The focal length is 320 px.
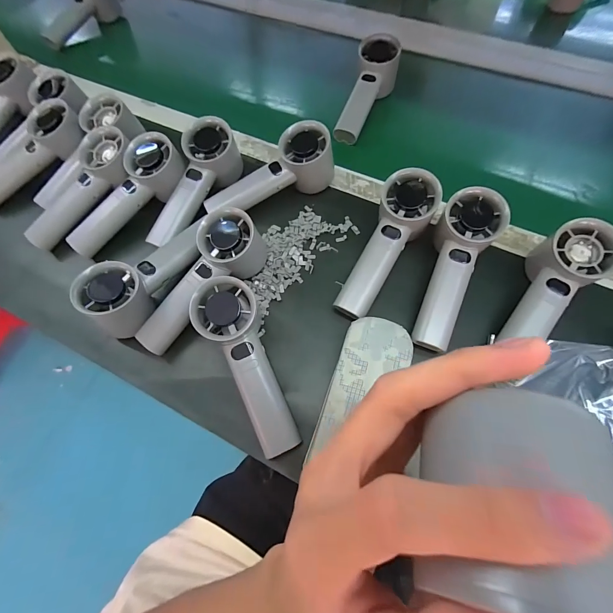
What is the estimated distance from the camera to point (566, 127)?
2.589 ft

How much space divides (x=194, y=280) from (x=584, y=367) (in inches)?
14.81

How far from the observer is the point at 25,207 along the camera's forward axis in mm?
412

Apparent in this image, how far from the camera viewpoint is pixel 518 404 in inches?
4.11

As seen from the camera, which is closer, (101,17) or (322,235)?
(322,235)

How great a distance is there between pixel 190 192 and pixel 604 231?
41.0 cm

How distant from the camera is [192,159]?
35.7 cm

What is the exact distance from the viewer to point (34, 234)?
0.357 meters

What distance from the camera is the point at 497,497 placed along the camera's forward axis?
7.4 centimetres

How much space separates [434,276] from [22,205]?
1.681ft

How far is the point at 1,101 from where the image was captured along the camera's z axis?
42.5 cm

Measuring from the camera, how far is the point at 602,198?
77.0 cm

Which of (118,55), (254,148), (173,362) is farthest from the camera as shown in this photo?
(118,55)

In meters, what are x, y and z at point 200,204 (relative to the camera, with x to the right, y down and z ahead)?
(-0.122, -0.117, 0.363)

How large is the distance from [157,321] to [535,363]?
0.302m

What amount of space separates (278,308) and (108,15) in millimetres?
678

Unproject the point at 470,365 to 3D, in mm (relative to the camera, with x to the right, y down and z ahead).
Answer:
(54, 19, 105)

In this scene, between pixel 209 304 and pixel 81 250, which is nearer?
pixel 209 304

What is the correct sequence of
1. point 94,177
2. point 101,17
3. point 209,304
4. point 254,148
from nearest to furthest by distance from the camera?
1. point 209,304
2. point 94,177
3. point 254,148
4. point 101,17

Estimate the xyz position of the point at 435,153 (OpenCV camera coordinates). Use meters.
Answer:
(0.435, -0.514, 1.067)

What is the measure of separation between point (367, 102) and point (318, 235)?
0.221m

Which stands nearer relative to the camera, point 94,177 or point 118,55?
point 94,177

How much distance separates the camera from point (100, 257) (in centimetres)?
37.0
